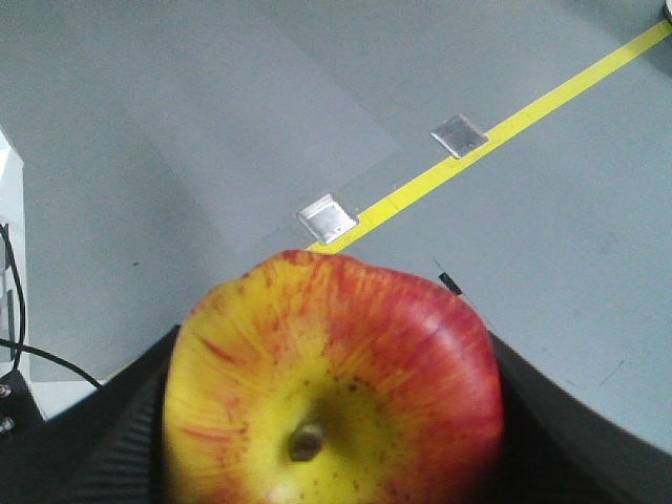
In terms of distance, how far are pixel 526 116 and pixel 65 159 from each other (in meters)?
1.27

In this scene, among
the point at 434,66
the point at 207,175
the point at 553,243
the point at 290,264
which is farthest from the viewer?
the point at 434,66

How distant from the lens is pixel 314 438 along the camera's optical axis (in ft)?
0.32

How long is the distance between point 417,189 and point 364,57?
0.51 meters

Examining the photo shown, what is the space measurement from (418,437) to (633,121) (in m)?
1.63

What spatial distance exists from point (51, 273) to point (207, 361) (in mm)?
1311

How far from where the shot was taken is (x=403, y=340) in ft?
0.31

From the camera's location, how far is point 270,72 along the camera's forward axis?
1.57m

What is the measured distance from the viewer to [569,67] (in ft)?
5.17

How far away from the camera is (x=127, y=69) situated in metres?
1.57

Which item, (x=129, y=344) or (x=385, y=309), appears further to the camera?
(x=129, y=344)

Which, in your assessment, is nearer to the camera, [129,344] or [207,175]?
[129,344]

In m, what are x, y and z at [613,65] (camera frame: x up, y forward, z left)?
(0.511, 1.573, -0.832)

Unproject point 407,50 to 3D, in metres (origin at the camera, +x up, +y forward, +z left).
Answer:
(0.573, 1.615, -0.222)

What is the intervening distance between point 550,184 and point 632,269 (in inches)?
11.13

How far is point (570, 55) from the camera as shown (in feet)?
5.26

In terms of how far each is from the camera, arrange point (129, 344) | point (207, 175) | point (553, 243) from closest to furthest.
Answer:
1. point (129, 344)
2. point (553, 243)
3. point (207, 175)

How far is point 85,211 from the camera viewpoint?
131.8 centimetres

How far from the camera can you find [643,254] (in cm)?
124.7

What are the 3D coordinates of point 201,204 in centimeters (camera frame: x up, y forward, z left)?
(8.0, 132.9, 34.5)

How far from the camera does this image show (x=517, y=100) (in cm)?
150.9

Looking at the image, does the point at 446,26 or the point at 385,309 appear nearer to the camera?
the point at 385,309

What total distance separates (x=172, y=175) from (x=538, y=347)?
0.99 metres
